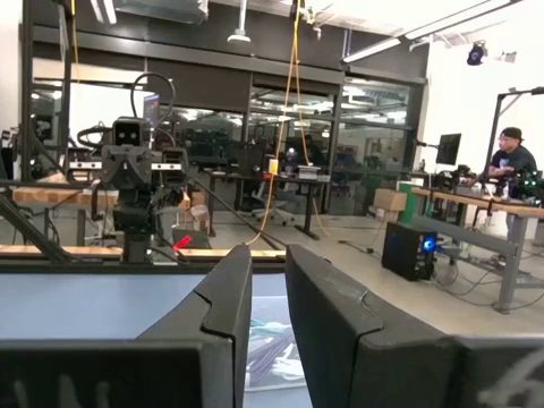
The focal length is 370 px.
the table located at (527, 210) depth (from camera):
290 centimeters
the spot at (104, 153) depth (from camera):
51 centimeters
the spot at (541, 243) depth (from camera):
379 centimeters
